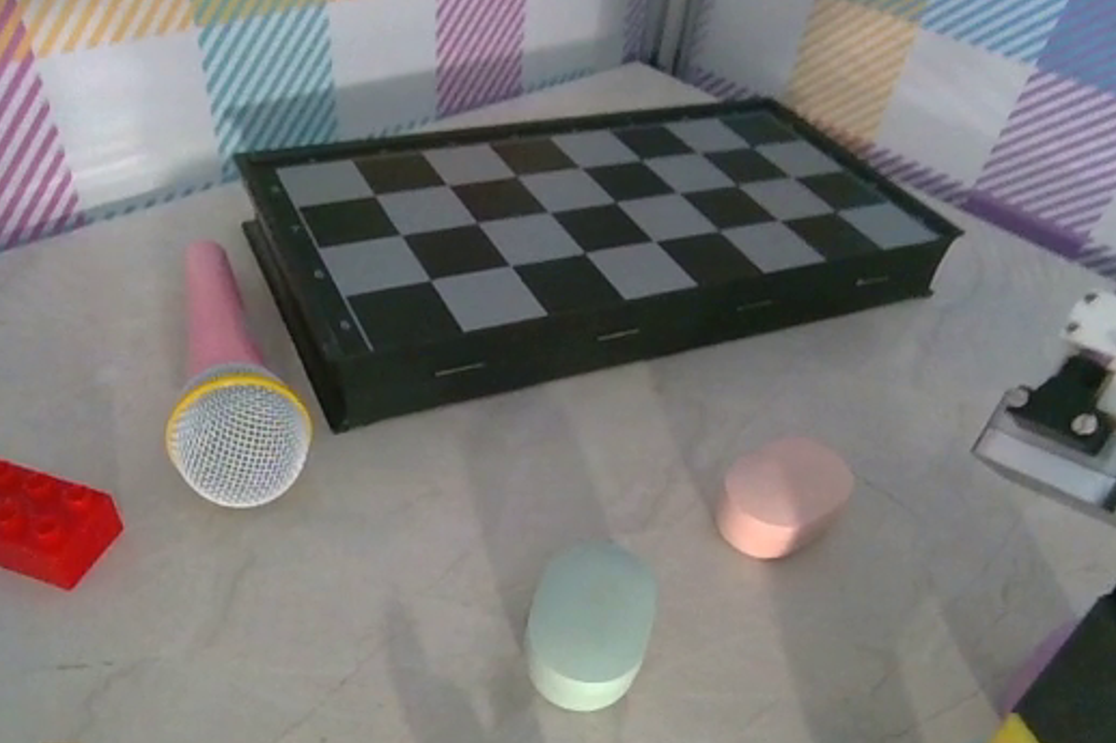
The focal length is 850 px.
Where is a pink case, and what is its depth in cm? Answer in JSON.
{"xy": [780, 496], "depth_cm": 33.0}
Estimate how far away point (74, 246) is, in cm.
44.5
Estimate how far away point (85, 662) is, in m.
0.280
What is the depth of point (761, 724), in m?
0.288
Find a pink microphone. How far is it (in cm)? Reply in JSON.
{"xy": [231, 386], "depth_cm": 30.6}
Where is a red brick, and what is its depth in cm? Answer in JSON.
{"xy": [11, 515], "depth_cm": 29.1}
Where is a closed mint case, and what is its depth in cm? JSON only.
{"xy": [593, 625], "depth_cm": 27.9}
